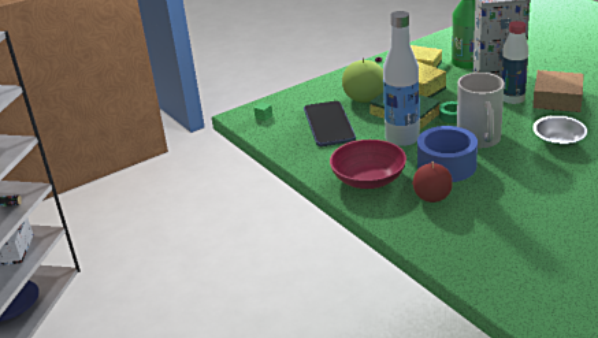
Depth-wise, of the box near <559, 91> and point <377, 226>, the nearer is point <377, 226>.
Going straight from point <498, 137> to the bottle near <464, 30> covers 30 centimetres.
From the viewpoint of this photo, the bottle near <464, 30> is 153 centimetres away.
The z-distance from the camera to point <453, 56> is 158 centimetres.
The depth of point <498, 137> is 132 centimetres.
